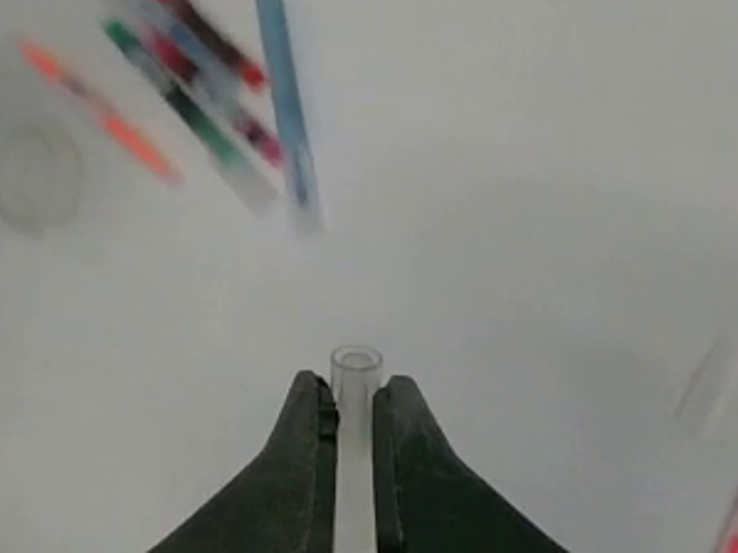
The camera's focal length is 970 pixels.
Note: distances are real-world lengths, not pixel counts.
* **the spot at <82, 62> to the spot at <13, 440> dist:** 20 cm.
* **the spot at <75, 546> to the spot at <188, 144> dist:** 21 cm.
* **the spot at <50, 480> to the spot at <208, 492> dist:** 10 cm.
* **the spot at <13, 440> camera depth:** 51 cm.
